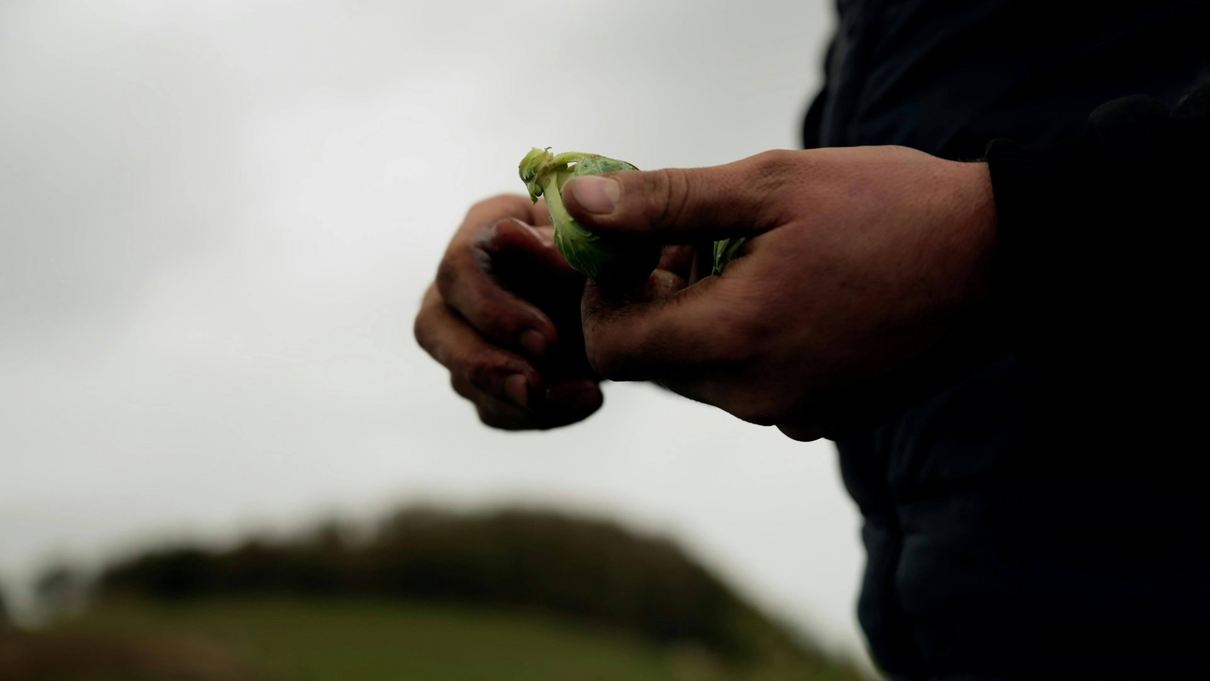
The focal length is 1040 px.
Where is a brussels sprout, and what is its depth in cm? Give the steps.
Position in the image: (588, 244)
Edges: (521, 164), (721, 273)
Size in the image = √((721 − 521)² + (273 − 164)²) = 228 px
True size ≈ 5.8 cm
Distance from the camera = focal length × true size ÷ size in the image = 1040 × 5.8 ÷ 228 = 26.5 cm
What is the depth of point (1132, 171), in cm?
22.8
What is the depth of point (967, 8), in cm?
33.4
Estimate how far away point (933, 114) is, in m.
0.331
